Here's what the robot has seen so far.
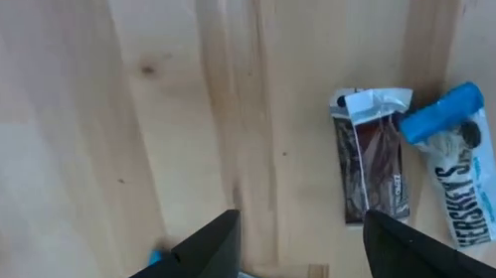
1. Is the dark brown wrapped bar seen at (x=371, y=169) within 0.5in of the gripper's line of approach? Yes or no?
No.
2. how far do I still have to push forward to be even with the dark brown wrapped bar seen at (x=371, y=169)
The dark brown wrapped bar seen at (x=371, y=169): 1.2in.
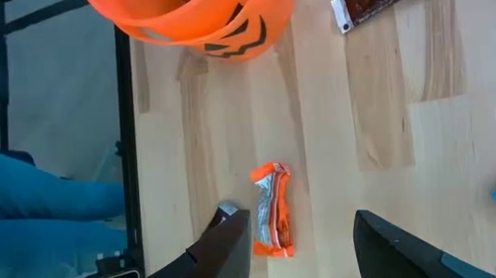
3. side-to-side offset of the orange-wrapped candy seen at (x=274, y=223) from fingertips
I'd say 0.6in to the left.
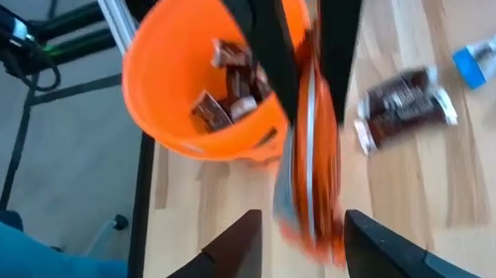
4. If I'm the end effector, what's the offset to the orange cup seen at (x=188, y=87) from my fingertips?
3.8in to the left, 1.0in up and 8.4in forward.
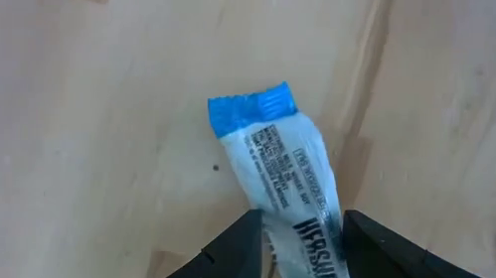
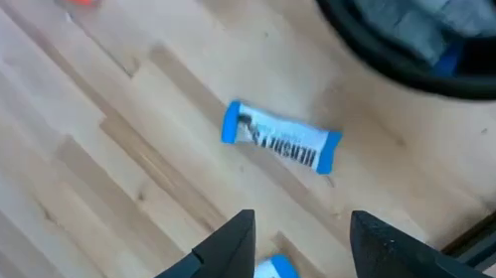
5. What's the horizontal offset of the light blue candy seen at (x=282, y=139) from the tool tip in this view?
From here, 0.4in to the left.
